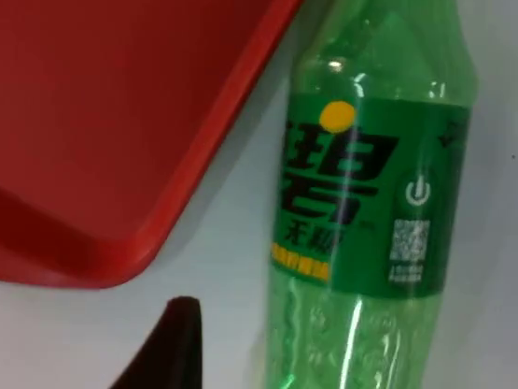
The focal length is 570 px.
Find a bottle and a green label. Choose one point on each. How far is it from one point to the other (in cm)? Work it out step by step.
Bottle: pixel (384, 90), depth ≈ 18.0 cm
Green label: pixel (371, 166), depth ≈ 17.7 cm
Difference in the image plane ≈ 2.5 cm
Depth difference = 18.0 - 17.7 = 0.3 cm
Total distance = √(difference in the image plane² + depth difference²) = √(2.5² + 0.3²) = 2.5 cm
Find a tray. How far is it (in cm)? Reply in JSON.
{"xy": [90, 68], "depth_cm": 23.4}
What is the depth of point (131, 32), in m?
0.23
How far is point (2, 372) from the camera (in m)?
0.25
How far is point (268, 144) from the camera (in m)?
0.24
